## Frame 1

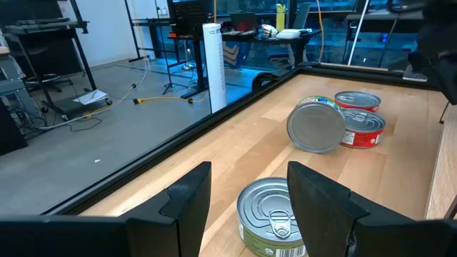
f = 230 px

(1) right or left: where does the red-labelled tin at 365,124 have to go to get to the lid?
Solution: left
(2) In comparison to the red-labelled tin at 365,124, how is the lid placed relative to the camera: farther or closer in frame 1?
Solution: closer
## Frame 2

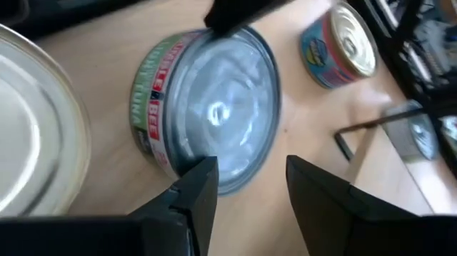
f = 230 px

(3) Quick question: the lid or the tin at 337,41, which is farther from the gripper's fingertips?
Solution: tin
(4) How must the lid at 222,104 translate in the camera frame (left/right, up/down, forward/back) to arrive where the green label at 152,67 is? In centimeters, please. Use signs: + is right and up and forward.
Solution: -3, 2, 0
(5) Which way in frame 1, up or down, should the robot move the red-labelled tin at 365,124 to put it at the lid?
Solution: down
